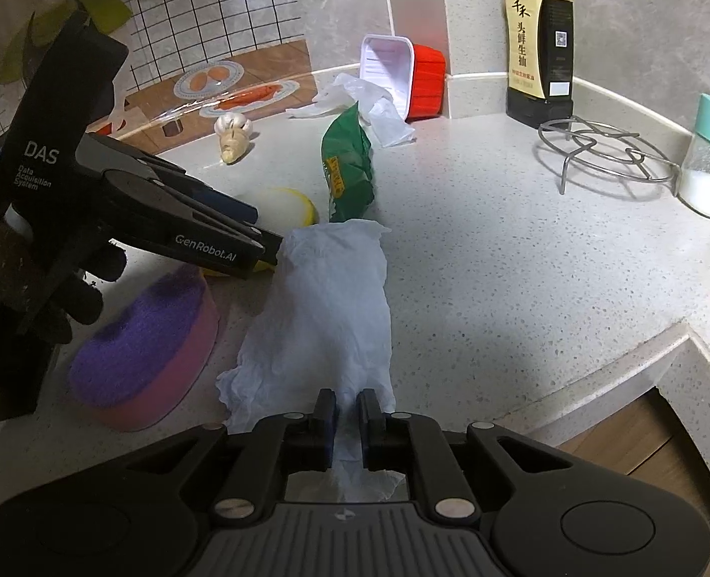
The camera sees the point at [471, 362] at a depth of 7.0in.
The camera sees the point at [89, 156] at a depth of 5.3in.
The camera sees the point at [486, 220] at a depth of 10.4in.
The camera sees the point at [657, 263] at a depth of 8.2in.
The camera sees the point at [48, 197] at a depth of 4.7in.
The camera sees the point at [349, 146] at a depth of 12.8in.
